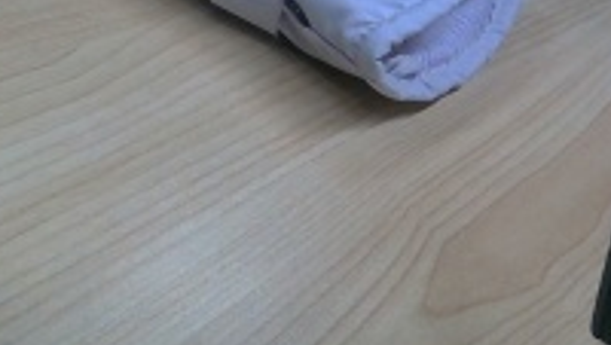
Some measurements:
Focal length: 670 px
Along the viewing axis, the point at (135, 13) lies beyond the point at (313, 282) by 6.9 cm.
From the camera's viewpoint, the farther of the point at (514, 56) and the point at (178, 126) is the point at (514, 56).
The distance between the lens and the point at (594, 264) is 18.1 cm.
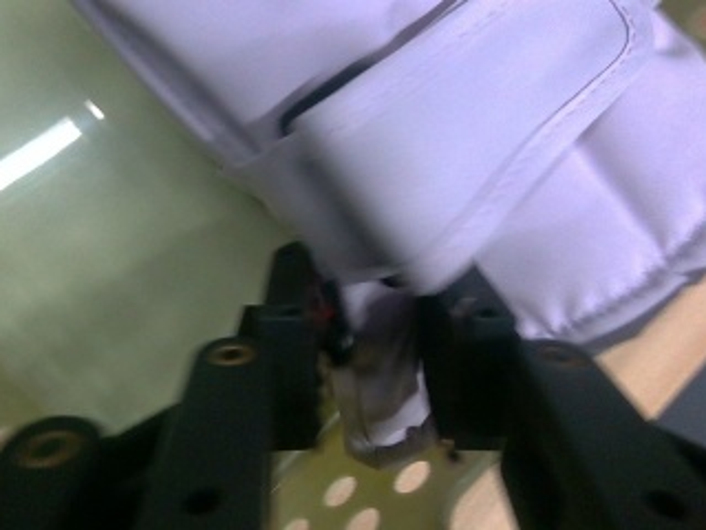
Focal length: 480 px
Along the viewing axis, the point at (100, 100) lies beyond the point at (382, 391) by 2.9 cm.
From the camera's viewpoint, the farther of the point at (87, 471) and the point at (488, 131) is the point at (488, 131).
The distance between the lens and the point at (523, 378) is 6.6 cm.
